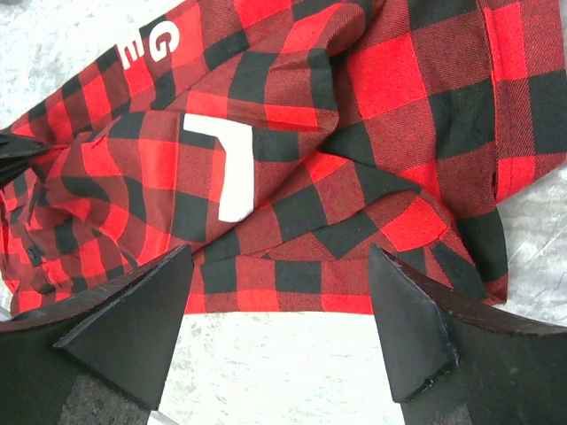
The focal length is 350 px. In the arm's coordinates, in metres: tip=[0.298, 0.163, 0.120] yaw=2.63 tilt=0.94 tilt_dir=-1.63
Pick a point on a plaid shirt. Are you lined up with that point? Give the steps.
Plaid shirt: pixel (278, 136)
Going straight down, the gripper lands at: (358, 230)
Offset right in the image ≈ -0.045 m
Offset up in the image ≈ 0.062 m
Image right, in the arm's axes = (cos(yaw), sin(yaw)) = (cos(2.63), sin(2.63)) = (-0.872, 0.490)
Image up, in the arm's axes = (-sin(yaw), cos(yaw)) = (-0.490, -0.872)
Move = offset right × image right + offset up × image up = -0.045 × (-0.872, 0.490) + 0.062 × (-0.490, -0.872) = (0.009, -0.076) m
Goal = tip + move = (0.298, 0.163) + (0.009, -0.076) = (0.307, 0.087) m
Length of the move = √(0.009² + (-0.076)²) = 0.077 m
Lined up (within 0.02 m)? 0.077 ≥ 0.02, so no
